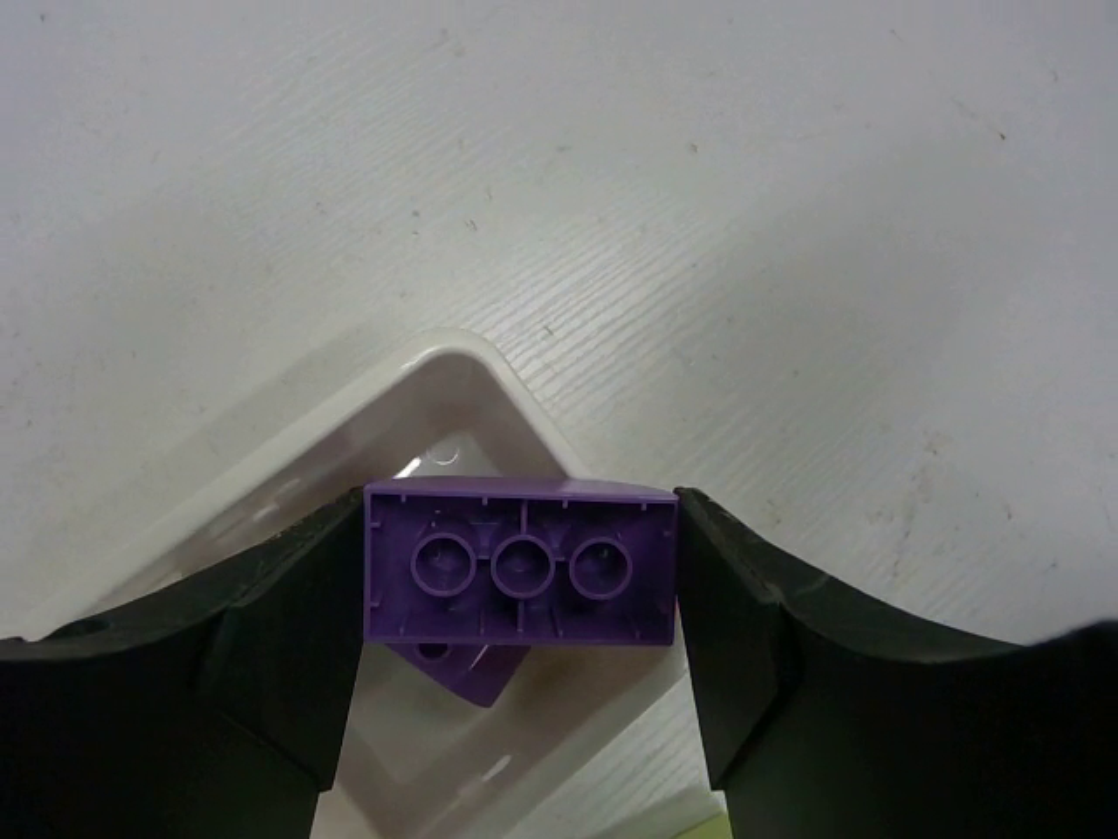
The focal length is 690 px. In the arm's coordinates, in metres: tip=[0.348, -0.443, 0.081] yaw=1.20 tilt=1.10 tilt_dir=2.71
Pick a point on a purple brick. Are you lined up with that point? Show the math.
Purple brick: pixel (476, 560)
Where the gripper would land, going straight down: (536, 503)
Offset right in the picture ≈ -0.013 m
Offset up in the picture ≈ -0.013 m
Picture right, in the arm's axes = (cos(yaw), sin(yaw)) = (cos(1.20), sin(1.20)) = (0.362, 0.932)
Picture up, in the arm's axes = (-sin(yaw), cos(yaw)) = (-0.932, 0.362)
Move = offset right * picture right + offset up * picture up = -0.013 * (0.362, 0.932) + (-0.013) * (-0.932, 0.362) = (0.007, -0.017) m
Target = tip + move = (0.348, -0.443) + (0.007, -0.017) = (0.355, -0.460) m
Length of the move = sqrt(0.007^2 + (-0.017)^2) = 0.018 m
Lined up (within 0.02 m)? 0.018 < 0.02, so yes
